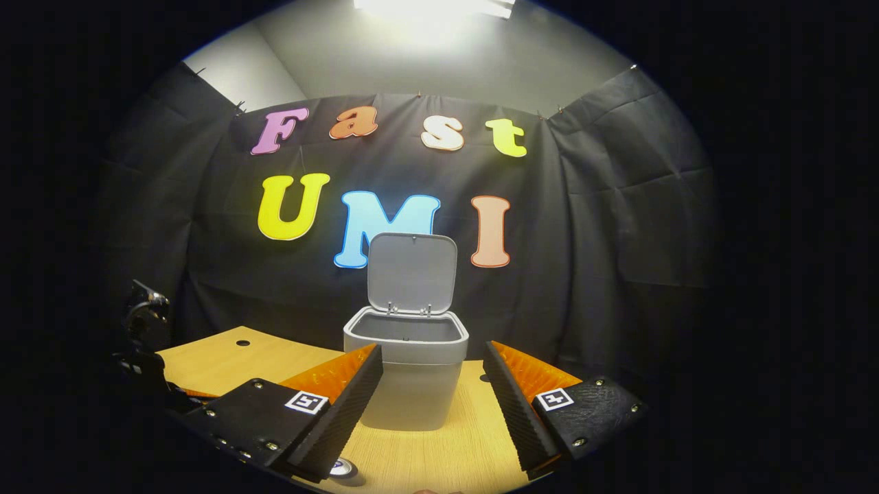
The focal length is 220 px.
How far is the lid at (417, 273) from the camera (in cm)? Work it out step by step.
Real size: about 19.2 cm
Endpoints: (368, 270), (455, 276)
Size in pixels = sqrt((455 - 368)^2 + (276 - 270)^2) = 87 px
Depth = focal length * real size / size in pixels = 220 * 19.2 / 87 = 48.6 cm
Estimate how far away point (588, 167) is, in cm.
71.2
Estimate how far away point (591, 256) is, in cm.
69.8
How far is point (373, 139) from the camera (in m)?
0.740
